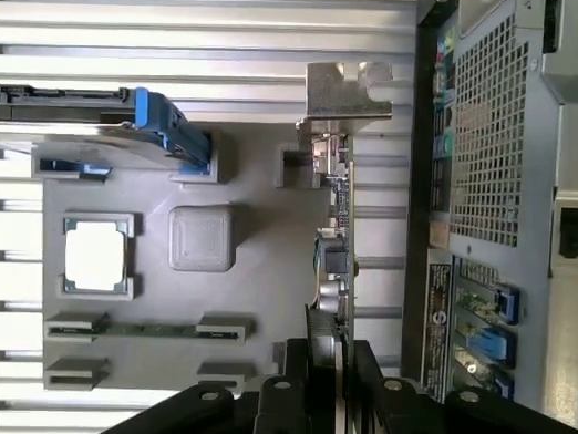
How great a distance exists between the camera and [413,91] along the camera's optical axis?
1.088ft

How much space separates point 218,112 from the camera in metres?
0.34

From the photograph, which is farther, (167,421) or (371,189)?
(371,189)

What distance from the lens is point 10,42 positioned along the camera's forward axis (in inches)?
13.32

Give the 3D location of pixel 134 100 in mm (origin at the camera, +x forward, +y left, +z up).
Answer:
(180, 64, 48)

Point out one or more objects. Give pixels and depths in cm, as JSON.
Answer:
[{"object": "gpu", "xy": [337, 257], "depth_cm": 14.9}, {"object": "tray", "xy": [262, 280], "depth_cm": 33.7}]

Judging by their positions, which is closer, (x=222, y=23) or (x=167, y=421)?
(x=167, y=421)

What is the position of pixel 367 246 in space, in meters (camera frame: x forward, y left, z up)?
(0.339, -0.061, -0.023)

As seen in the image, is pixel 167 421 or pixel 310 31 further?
pixel 310 31

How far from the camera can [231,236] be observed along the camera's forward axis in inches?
7.78

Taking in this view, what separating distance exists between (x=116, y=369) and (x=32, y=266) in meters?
0.10

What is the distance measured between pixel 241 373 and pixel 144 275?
0.10m

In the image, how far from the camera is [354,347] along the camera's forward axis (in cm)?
13.6

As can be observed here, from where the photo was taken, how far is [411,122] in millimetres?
333

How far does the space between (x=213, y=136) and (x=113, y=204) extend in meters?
0.10

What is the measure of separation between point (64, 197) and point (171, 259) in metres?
0.18

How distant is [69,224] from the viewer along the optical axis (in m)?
0.32

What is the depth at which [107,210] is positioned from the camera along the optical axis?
1.094ft
